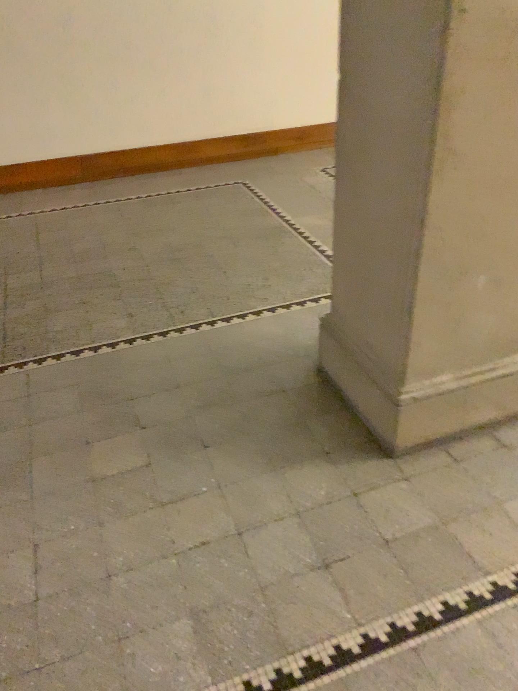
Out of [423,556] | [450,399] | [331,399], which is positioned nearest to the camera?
[423,556]

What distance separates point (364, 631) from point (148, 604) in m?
0.58

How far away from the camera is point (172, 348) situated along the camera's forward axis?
8.73 feet

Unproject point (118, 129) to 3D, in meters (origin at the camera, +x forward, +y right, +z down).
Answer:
(4.83, -1.18, -1.76)

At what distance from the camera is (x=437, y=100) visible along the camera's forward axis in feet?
4.61

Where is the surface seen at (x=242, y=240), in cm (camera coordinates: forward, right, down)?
(371, -10, -63)

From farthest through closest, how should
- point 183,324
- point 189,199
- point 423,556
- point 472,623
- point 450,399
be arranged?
point 189,199 → point 183,324 → point 450,399 → point 423,556 → point 472,623

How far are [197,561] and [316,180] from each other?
3568mm

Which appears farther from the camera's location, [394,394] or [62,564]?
[394,394]

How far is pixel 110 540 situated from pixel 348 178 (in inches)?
55.3

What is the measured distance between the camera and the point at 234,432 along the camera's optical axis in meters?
2.15

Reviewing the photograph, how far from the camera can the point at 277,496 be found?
1880 mm

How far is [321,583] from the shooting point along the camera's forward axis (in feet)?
5.27

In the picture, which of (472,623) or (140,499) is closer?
(472,623)

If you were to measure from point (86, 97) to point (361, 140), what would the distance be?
3.53 m

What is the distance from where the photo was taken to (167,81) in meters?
4.77

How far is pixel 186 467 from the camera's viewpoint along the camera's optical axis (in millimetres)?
2008

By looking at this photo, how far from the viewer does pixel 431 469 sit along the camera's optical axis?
196 centimetres

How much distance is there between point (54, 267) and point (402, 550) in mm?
2674

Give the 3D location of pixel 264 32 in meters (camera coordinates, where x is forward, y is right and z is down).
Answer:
(4.91, 0.06, -2.62)

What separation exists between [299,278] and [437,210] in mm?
1703

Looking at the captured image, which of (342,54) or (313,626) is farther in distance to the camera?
(342,54)

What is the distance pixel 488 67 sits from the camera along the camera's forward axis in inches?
55.0
